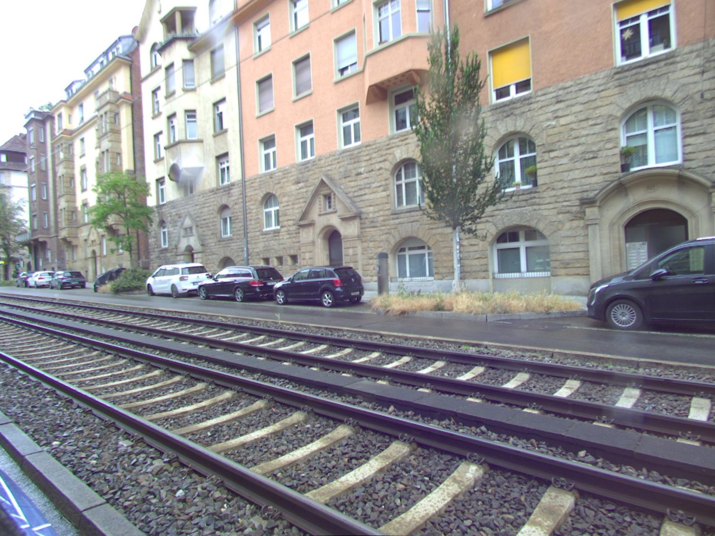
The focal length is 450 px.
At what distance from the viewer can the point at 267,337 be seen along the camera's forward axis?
995 centimetres

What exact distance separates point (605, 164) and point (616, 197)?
1.07 metres

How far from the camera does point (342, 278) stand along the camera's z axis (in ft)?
51.9

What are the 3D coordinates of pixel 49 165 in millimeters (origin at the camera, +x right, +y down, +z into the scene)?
(-35212, -11467, 51087)

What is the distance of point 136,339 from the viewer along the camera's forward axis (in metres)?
9.35

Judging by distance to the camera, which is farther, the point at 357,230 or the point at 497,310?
the point at 357,230

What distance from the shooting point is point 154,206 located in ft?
112

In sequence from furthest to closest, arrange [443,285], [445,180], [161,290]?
[161,290], [443,285], [445,180]

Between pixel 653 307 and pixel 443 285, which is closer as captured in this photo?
pixel 653 307

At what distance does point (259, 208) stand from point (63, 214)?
31835 mm

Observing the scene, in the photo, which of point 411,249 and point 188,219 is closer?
point 411,249

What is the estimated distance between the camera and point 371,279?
2015cm

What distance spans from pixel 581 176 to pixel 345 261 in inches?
412

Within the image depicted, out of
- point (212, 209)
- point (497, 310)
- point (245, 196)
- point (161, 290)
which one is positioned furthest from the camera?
point (212, 209)

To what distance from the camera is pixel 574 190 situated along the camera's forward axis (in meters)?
14.5

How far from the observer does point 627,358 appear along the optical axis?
9448 mm

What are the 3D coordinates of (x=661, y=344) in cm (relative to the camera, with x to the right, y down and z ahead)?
(611, 149, 896)

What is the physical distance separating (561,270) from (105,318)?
609 inches

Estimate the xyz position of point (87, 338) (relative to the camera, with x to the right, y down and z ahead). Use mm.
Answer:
(-6229, 1587, 10309)

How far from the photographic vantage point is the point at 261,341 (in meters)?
9.70

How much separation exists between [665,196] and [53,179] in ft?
189

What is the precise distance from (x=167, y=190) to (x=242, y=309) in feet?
67.2

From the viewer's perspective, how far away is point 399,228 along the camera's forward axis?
19038 mm
